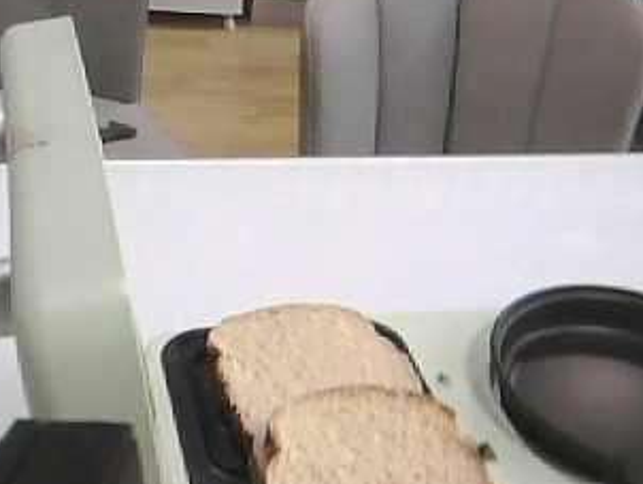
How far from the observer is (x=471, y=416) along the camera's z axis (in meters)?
0.540

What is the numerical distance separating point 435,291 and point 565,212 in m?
0.198

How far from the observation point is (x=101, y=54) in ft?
5.503

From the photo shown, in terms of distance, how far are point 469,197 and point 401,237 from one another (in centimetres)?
10.6

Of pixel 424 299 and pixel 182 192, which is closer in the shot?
pixel 424 299

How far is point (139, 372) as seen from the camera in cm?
27.9

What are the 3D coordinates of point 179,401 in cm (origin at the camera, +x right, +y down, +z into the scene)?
(-7.1, 8.1, 53.0)

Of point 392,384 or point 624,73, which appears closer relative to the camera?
point 392,384

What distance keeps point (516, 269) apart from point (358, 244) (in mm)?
123

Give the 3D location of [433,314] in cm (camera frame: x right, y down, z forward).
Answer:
(6.7, 4.3, 61.9)

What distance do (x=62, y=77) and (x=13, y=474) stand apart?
12.59 inches

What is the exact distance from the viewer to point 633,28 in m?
1.348

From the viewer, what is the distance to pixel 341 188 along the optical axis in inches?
34.77

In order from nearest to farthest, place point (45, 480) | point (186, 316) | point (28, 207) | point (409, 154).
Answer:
point (45, 480)
point (28, 207)
point (186, 316)
point (409, 154)

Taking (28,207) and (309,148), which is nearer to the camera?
(28,207)

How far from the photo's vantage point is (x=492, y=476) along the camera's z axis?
505mm

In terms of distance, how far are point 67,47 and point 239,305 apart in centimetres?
31.2

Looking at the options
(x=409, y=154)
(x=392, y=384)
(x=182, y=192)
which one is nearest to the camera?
(x=392, y=384)

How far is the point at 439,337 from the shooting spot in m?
0.599

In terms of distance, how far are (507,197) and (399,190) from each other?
9.7cm

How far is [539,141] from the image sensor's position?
1448mm

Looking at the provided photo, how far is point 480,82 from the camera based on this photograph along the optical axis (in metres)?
1.440

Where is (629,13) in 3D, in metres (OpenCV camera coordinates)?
(0.400, -0.296, 1.347)
